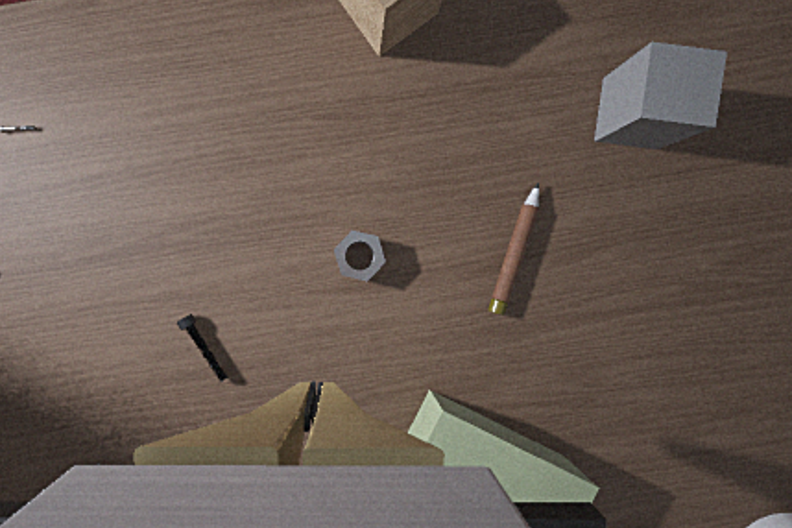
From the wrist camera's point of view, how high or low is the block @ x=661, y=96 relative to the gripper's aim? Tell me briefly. Just 15.1 cm up.
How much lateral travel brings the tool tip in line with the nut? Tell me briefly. Should be 2.7 cm to the right.
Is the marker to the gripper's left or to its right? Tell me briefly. Right, no doubt.
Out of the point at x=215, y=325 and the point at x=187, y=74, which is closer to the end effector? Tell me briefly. The point at x=215, y=325 is nearer.
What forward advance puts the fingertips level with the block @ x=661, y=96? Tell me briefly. 8.3 cm ahead.
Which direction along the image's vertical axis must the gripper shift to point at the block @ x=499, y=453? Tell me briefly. Looks like down.
